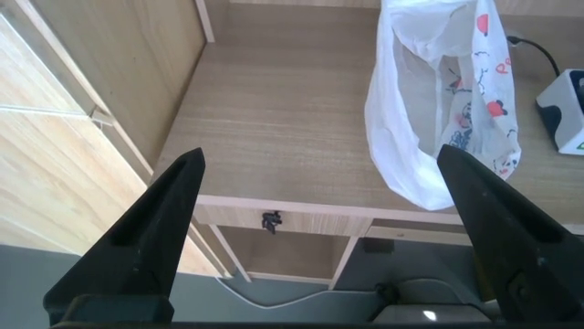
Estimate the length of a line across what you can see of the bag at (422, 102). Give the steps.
Physical size ≈ 20.1 cm
Edge pixels: (365, 109), (514, 93)
Size in pixels = sqrt((514 - 365)^2 + (109 - 93)^2) = 150 px
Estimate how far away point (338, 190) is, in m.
0.394
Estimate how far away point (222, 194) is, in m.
0.392
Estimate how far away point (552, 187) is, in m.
0.397
